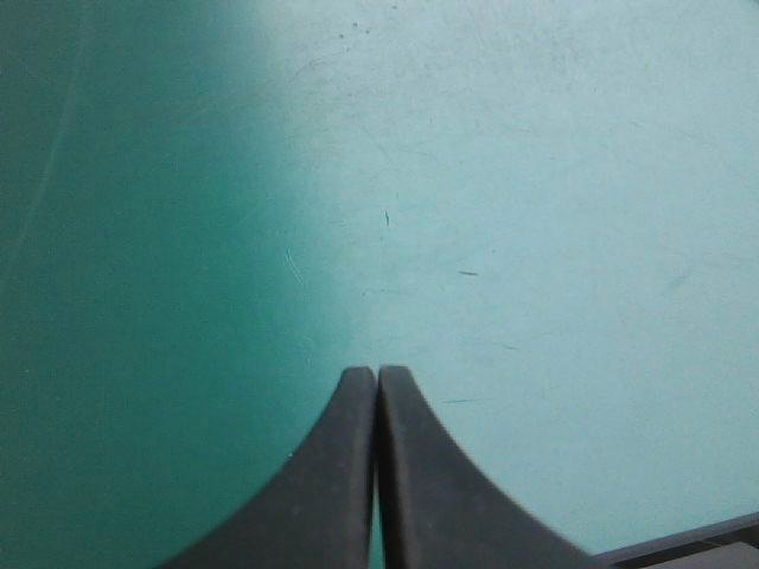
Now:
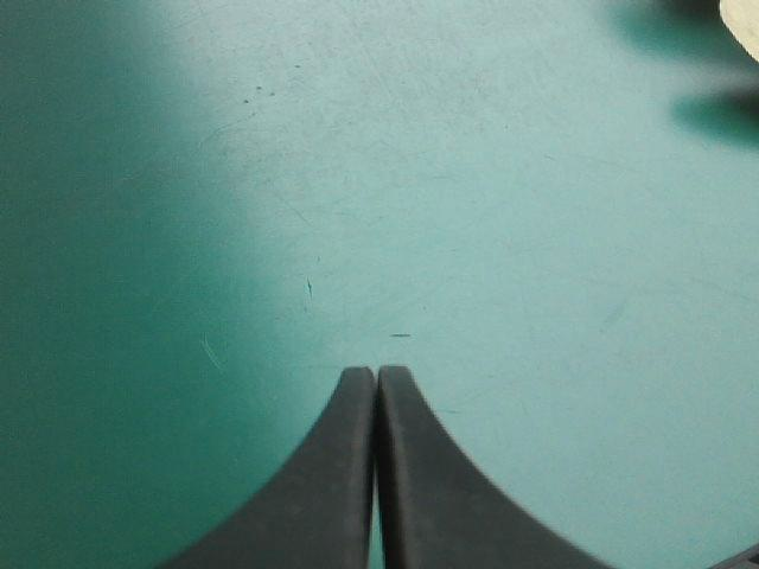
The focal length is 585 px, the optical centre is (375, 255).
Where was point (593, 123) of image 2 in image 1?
[683, 95]
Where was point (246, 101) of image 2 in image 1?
[341, 35]
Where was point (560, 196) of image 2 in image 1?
[640, 162]
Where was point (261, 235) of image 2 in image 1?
[346, 165]
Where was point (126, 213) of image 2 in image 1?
[223, 130]
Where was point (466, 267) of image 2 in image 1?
[539, 219]
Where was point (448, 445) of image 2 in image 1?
on the gripper
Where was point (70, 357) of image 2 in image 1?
[167, 253]
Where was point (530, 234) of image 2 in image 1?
[605, 195]
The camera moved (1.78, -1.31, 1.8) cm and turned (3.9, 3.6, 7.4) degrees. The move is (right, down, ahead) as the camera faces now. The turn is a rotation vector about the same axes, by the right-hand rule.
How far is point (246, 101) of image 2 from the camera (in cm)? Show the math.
Match in image 1: (341, 35)
Lens distortion: small
Without the rotation = (341, 35) rotated by (-3.9, -3.6, -7.4) degrees = (280, 86)
Disparity in x = 280 − 246 = 34 px
Pixels from centre = 280 − 375 = -95 px
Depth = (focal length × move right − pixels from centre × move ahead) / disparity = (585 × 1.78 − (-95) × 1.8) / 34 = (1041.3 − (-171)) / 34 = 1212.3 / 34 = 35.7 cm
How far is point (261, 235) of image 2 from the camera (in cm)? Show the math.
Match in image 1: (346, 165)
Lens distortion: small
Without the rotation = (346, 165) rotated by (-3.9, -3.6, -7.4) degrees = (301, 212)
Disparity in x = 301 − 261 = 40 px
Pixels from centre = 301 − 375 = -74 px
Depth = (focal length × move right − pixels from centre × move ahead) / disparity = (585 × 1.78 − (-74) × 1.8) / 40 = (1041.3 − (-133.2)) / 40 = 1174.5 / 40 = 29.4 cm
